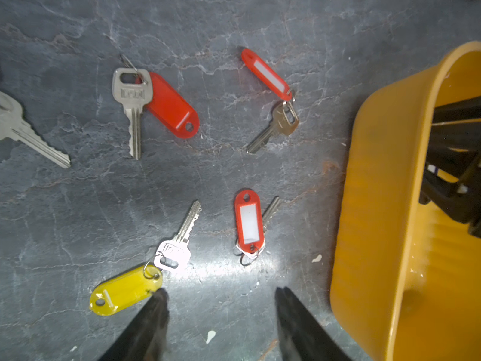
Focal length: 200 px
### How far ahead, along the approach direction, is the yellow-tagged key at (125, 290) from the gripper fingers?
3.2 centimeters along the approach axis.

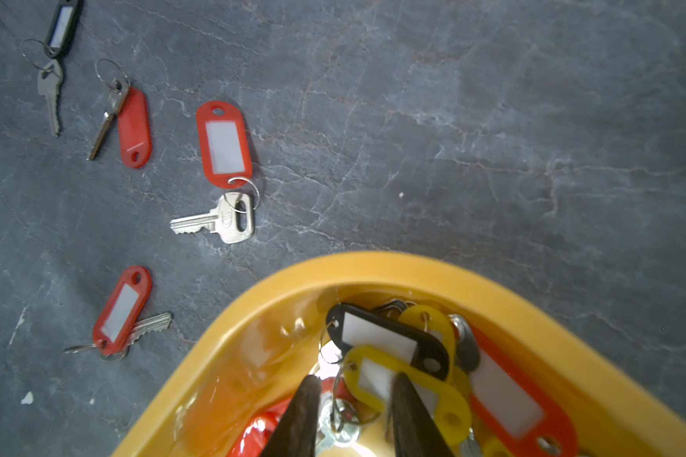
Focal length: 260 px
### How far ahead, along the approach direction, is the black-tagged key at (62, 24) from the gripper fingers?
16.3 centimeters along the approach axis.

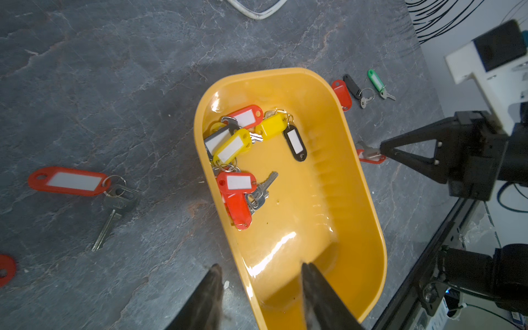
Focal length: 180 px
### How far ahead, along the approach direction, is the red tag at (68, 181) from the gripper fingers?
6.2 centimeters along the approach axis.

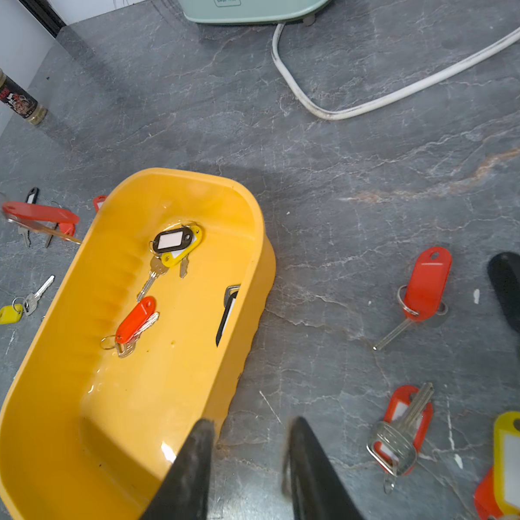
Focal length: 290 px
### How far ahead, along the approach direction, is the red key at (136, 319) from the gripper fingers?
16.1 centimeters along the approach axis.

